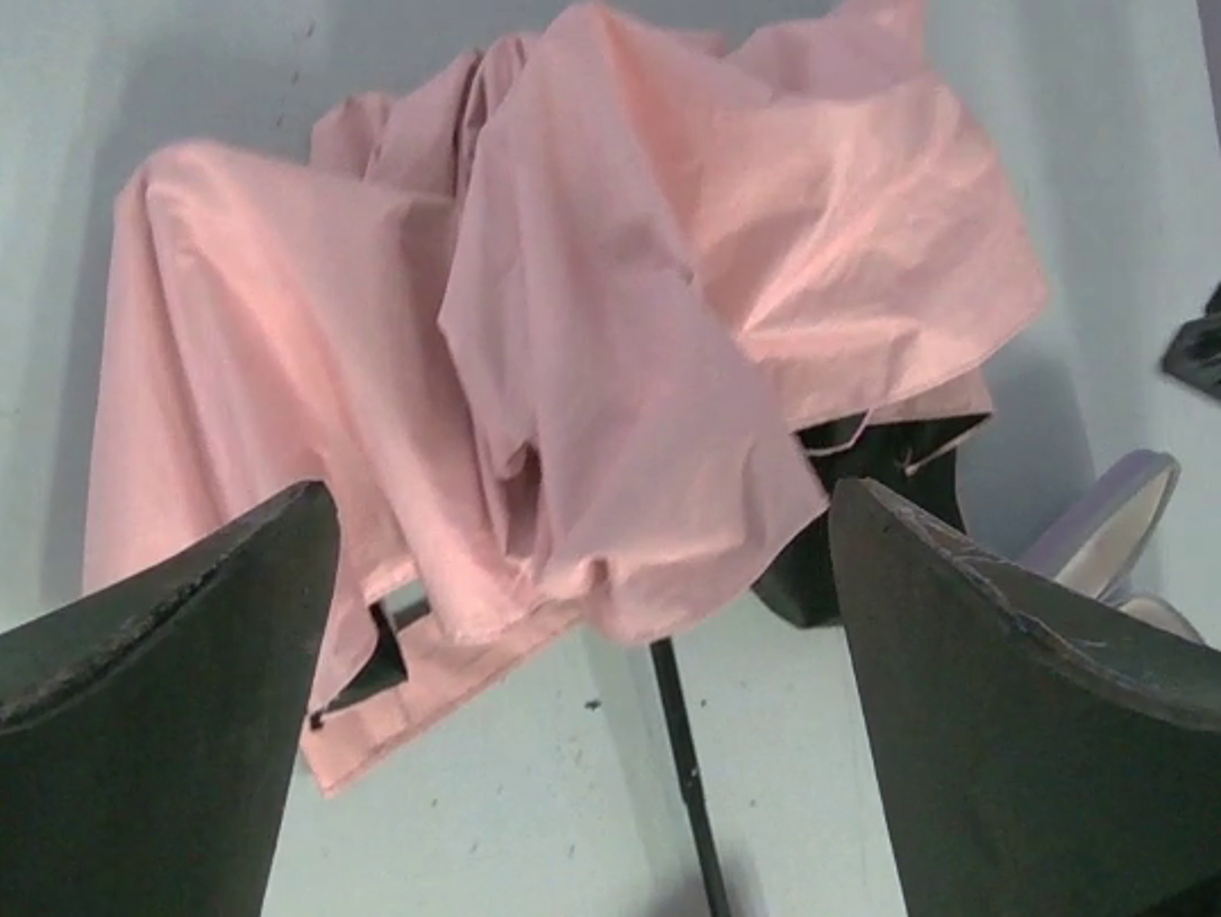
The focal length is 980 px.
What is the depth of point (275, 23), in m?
0.29
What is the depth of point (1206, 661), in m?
0.08
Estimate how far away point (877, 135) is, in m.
0.24
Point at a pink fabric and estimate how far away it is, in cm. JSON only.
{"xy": [577, 291], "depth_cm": 21.7}
